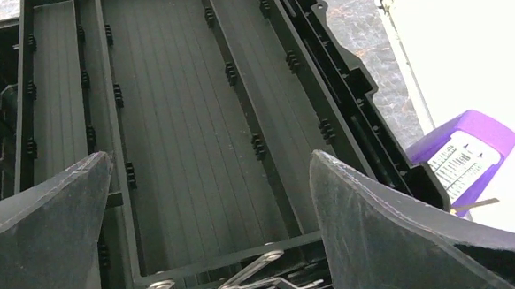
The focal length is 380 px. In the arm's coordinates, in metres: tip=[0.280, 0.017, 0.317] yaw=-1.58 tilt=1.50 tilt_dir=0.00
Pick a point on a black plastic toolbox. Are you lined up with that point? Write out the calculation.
Black plastic toolbox: at (168, 62)
Going straight down, the gripper lands at: (219, 243)
Offset right in the picture: about -0.041 m
Offset up in the picture: about 0.150 m
Picture right, in the arm's axes = (cos(yaw), sin(yaw)) = (cos(-1.58), sin(-1.58)) = (-0.009, -1.000)
Picture up, in the arm's axes = (-sin(yaw), cos(yaw)) = (1.000, -0.009)
Move = offset right * picture right + offset up * picture up = -0.041 * (-0.009, -1.000) + 0.150 * (1.000, -0.009) = (0.150, 0.040) m
New position = tip + move = (0.280, 0.017) + (0.150, 0.040) = (0.430, 0.057) m
Length of the move = sqrt(0.150^2 + 0.040^2) = 0.155 m
Lined up (within 0.02 m)? 0.155 >= 0.02, so no
